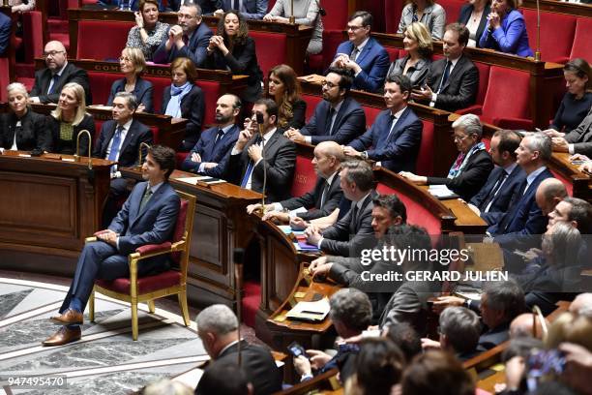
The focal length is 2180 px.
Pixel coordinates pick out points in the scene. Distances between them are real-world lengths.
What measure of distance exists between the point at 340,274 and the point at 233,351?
1.45m

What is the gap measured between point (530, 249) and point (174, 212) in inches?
94.3

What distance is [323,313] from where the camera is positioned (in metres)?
7.80

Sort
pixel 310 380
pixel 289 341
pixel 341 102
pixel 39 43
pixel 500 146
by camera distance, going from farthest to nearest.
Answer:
pixel 39 43, pixel 341 102, pixel 500 146, pixel 289 341, pixel 310 380

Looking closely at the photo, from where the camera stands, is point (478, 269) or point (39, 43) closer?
point (478, 269)

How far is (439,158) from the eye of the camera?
1095 centimetres

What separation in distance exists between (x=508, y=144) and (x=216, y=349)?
2811mm

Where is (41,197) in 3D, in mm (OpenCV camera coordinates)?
(-1380, 3, 11789)

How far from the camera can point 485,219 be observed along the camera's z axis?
363 inches

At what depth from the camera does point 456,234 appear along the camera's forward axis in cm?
813

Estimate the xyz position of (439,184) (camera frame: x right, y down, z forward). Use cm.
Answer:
(66, -6, 1004)

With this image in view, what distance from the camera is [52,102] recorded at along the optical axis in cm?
1355

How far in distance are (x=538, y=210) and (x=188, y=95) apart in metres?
4.75

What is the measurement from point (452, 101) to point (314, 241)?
3069 mm

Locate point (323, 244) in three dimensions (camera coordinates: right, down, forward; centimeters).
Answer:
(11, 19, 888)

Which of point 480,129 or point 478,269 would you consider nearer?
point 478,269

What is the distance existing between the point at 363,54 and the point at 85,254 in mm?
3417

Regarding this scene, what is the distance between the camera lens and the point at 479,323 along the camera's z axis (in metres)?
6.57

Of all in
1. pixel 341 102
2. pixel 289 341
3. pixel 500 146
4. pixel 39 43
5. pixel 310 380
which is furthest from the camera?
pixel 39 43

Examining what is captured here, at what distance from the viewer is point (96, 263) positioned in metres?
10.2

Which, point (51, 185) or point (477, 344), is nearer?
point (477, 344)

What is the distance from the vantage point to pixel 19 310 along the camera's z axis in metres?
10.9

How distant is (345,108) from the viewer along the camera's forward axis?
1159 centimetres
